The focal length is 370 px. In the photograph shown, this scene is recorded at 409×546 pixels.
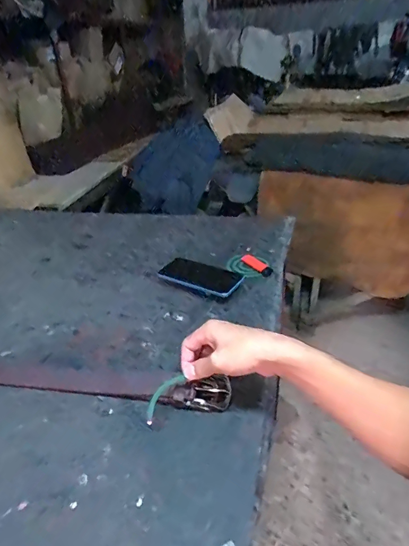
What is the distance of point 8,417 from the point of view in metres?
0.498

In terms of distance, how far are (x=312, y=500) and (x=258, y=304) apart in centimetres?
84.2

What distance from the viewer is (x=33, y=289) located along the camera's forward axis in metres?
0.773

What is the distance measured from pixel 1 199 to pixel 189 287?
1.187 metres

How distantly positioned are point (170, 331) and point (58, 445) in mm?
243

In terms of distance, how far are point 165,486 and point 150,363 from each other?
0.195 metres

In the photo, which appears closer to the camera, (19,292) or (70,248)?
(19,292)

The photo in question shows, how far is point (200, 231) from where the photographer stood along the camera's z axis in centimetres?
96.5

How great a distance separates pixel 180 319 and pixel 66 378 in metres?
0.208

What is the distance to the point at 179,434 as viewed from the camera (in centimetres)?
46.1

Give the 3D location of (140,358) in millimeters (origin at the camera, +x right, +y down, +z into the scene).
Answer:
(-101, 135, 583)

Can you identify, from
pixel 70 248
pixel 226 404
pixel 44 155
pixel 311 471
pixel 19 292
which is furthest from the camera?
pixel 44 155

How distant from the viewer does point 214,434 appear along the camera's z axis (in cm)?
46.1

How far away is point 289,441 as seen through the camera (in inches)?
52.29

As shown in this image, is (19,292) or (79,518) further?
(19,292)

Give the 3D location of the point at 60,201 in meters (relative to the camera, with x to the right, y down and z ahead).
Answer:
(-0.614, -0.302, 1.581)

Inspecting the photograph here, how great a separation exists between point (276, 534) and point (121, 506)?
916 millimetres

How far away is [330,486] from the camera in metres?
1.182

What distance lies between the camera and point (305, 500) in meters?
1.160

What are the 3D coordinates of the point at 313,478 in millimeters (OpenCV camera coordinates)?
(356, 668, 1206)

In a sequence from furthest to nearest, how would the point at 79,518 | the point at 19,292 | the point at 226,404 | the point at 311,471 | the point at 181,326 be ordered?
1. the point at 311,471
2. the point at 19,292
3. the point at 181,326
4. the point at 226,404
5. the point at 79,518

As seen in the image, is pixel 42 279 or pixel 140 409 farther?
pixel 42 279

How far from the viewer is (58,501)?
39.9 cm
